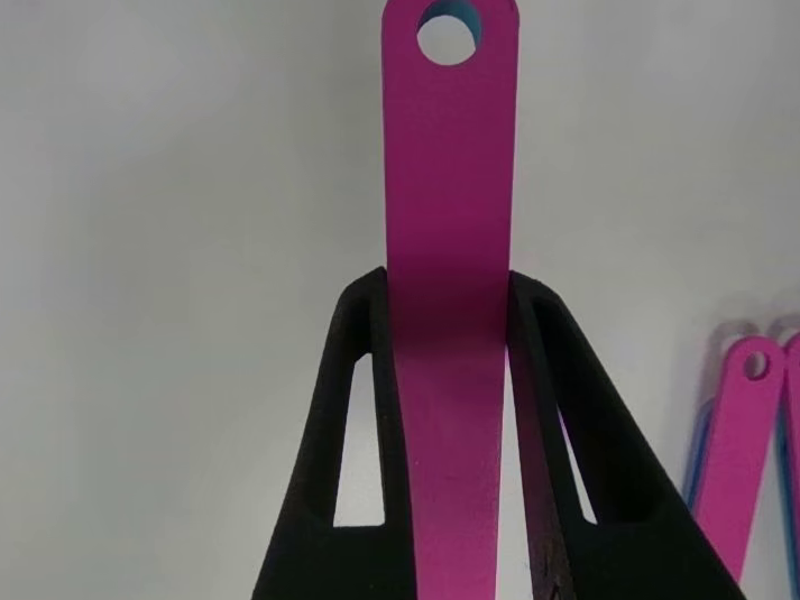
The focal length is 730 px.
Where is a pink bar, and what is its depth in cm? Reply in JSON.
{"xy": [447, 100], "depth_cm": 10.6}
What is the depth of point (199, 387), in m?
0.22
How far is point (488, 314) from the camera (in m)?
0.12
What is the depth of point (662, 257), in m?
0.23
